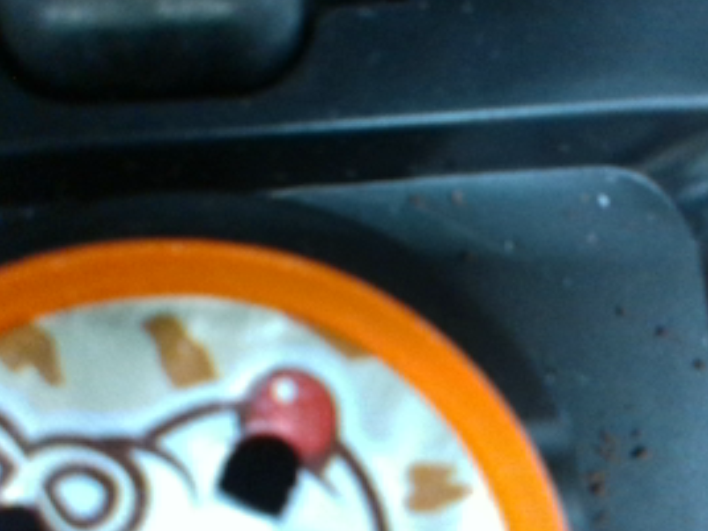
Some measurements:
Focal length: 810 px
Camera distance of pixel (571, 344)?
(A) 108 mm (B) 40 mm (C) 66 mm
C
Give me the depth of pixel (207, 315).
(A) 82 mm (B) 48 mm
B
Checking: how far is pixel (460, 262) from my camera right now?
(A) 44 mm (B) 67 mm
B
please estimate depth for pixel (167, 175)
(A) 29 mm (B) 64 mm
B
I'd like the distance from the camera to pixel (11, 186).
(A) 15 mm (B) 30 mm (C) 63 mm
C
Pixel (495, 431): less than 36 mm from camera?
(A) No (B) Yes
A
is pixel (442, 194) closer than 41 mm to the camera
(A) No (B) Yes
A
